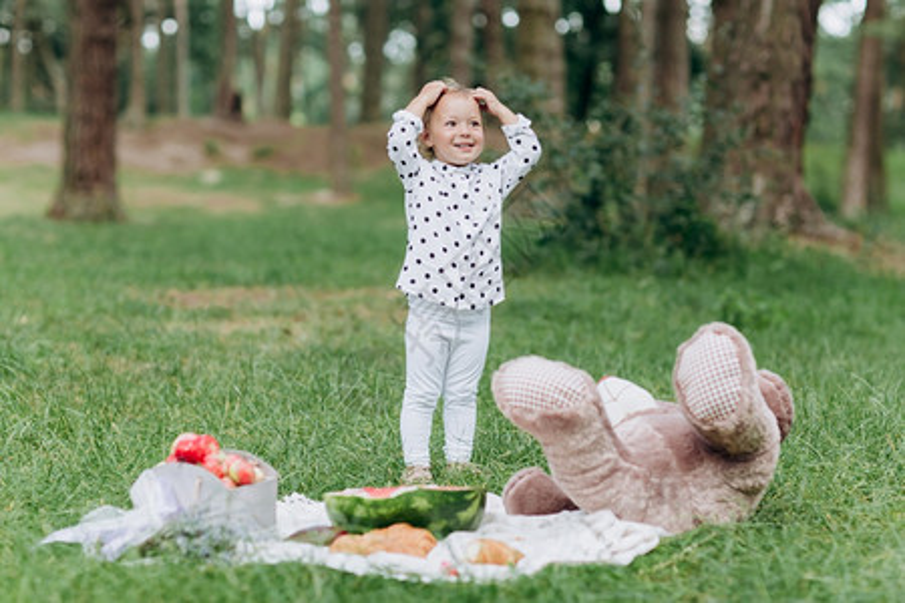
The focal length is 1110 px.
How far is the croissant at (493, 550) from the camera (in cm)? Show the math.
Edge pixels: (473, 553), (523, 556)
True size ≈ 14.2 cm
Size in the image = √((523 - 473)² + (556 - 553)²) = 50 px
Distance from the camera = focal length × true size / size in the image = 1110 × 14.2 / 50 = 315.2 cm
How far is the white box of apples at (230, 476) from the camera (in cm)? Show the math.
Edge pixels: (171, 443), (276, 514)
True size ≈ 37.1 cm
Size in the image = √((276 - 171)² + (514 - 443)²) = 127 px
Distance from the camera = focal length × true size / size in the image = 1110 × 37.1 / 127 = 324.3 cm
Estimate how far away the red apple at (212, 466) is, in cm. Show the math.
Edge pixels: (203, 460), (225, 474)
True size ≈ 7.8 cm
Size in the image = √((225 - 203)² + (474 - 460)²) = 26 px
Distance from the camera = focal length × true size / size in the image = 1110 × 7.8 / 26 = 333.0 cm
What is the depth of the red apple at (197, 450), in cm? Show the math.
Edge pixels: (171, 446), (218, 451)
True size ≈ 14.5 cm
Size in the image = √((218 - 171)² + (451 - 446)²) = 47 px
Distance from the camera = focal length × true size / size in the image = 1110 × 14.5 / 47 = 342.4 cm
